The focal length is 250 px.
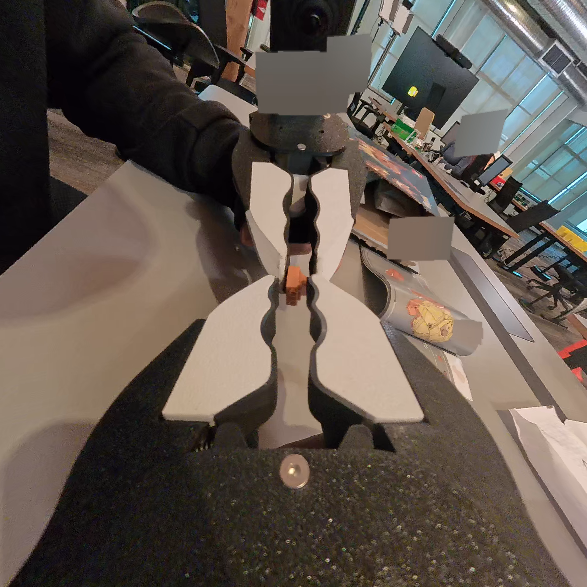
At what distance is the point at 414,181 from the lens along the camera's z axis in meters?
0.521

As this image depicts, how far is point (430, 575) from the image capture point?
0.038 m

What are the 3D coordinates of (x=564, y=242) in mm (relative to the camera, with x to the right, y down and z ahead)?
(3623, -684, 3383)

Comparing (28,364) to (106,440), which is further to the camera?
(28,364)

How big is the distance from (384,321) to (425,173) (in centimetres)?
302.9

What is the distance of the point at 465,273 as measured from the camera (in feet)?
1.767

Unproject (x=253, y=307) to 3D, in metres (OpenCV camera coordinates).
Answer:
(-0.016, 0.005, 0.100)

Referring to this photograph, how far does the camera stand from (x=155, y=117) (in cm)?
26.6

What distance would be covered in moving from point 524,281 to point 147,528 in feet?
18.461

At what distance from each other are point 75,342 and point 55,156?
1.778 metres

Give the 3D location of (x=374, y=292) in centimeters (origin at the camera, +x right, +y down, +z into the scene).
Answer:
(10.6, -0.2, 33.3)

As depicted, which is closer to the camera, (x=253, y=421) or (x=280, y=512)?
(x=280, y=512)

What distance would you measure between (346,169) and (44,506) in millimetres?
241

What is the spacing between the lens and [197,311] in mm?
200

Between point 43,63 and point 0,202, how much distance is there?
0.110 metres

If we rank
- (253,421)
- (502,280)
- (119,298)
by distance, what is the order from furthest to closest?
(502,280), (119,298), (253,421)

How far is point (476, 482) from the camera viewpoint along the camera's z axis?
5.1 cm

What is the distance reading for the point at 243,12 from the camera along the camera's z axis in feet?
6.709

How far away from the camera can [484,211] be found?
222.6 cm

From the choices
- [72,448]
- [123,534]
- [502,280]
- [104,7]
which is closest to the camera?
[123,534]

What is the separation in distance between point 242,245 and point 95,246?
0.127 meters

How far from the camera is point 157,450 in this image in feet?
0.182

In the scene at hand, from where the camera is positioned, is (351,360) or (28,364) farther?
(28,364)
